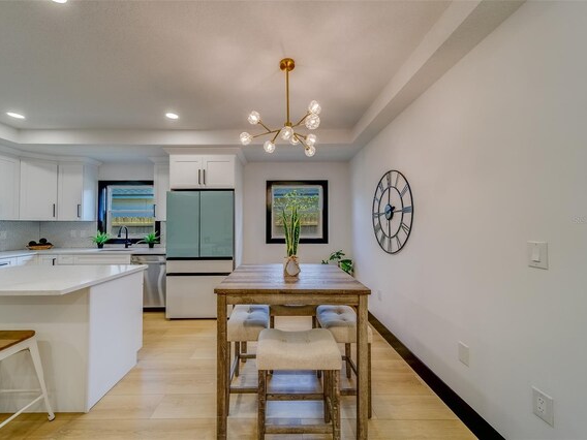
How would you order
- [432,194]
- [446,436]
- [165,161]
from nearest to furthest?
[446,436], [432,194], [165,161]

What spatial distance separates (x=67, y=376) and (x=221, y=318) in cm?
124

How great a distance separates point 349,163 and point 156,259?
3.40 metres

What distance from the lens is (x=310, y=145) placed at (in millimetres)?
2426

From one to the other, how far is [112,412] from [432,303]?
247 centimetres

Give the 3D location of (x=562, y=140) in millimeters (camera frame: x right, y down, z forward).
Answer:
(1155, -341, 1255)

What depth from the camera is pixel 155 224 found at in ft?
14.6

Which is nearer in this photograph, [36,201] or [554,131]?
[554,131]

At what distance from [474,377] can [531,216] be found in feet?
3.49

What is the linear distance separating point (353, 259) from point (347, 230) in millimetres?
517

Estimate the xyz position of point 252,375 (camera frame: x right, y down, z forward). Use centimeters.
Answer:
(-36, 133, 234)

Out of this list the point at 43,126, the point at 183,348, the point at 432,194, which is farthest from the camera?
the point at 43,126

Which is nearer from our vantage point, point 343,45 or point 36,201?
point 343,45

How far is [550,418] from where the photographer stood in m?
1.32

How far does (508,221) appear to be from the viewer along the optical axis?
5.02 ft

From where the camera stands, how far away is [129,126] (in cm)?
339

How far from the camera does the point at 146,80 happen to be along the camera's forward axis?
2.35 meters

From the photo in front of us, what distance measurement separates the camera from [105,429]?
5.45ft

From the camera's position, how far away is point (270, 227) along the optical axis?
4668 millimetres

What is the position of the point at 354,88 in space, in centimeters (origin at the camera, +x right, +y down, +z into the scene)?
(56, -123, 260)

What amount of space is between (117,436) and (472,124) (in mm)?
2912

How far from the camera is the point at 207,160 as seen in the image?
12.3 ft
